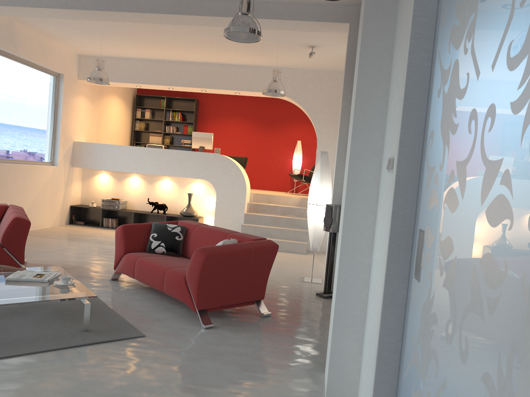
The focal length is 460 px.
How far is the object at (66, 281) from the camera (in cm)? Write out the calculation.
Endpoints: (54, 283), (75, 282)
Physical size: about 18.4 cm
Size in the image = sqrt((75 - 54)^2 + (283 - 282)^2) = 21 px
Depth = focal length * physical size / size in the image = 460 * 18.4 / 21 = 403.0 cm
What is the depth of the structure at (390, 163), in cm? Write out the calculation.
Endpoints: (391, 156), (389, 171)
Physical size: about 8.2 cm
Size in the image = sqrt((391 - 389)^2 + (171 - 156)^2) = 15 px
Depth = focal length * physical size / size in the image = 460 * 8.2 / 15 = 251.5 cm
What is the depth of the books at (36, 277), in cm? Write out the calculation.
Endpoints: (5, 279), (61, 273)
Physical size: about 49.5 cm
Size in the image = sqrt((61 - 5)^2 + (279 - 273)^2) = 56 px
Depth = focal length * physical size / size in the image = 460 * 49.5 / 56 = 406.6 cm
